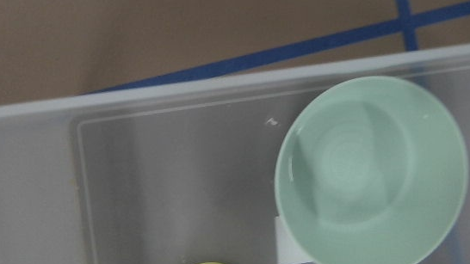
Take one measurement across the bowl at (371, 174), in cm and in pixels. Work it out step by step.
True span ~ 11.7 cm
Edges: (304, 109), (439, 244)
Span in the image = sqrt((439 - 304)**2 + (244 - 109)**2) = 191 px
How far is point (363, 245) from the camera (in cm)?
25.7
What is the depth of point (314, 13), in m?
0.27
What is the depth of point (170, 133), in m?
0.26
